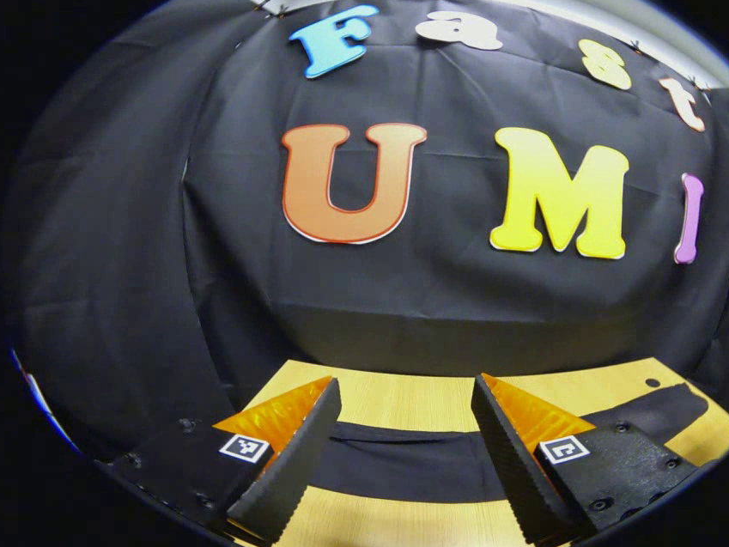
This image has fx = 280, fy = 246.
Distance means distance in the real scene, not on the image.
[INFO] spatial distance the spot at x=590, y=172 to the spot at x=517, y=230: 22.6 centimetres.
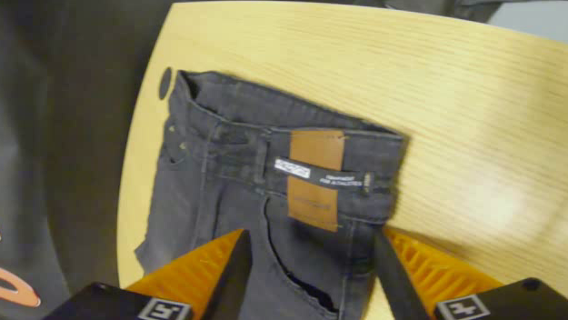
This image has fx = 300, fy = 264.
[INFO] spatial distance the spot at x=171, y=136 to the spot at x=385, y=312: 30.3 centimetres.
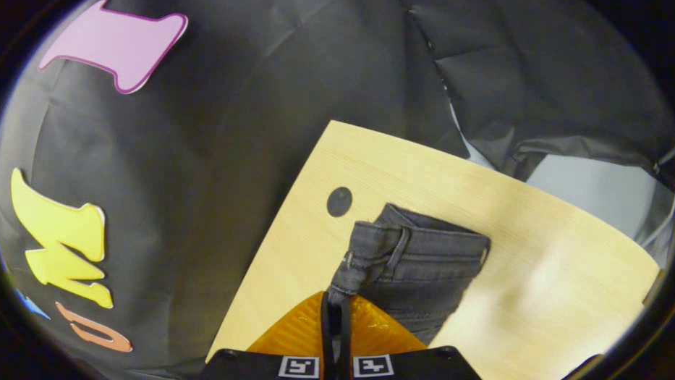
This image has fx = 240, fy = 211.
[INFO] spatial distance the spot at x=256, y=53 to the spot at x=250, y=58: 1.6 centimetres.
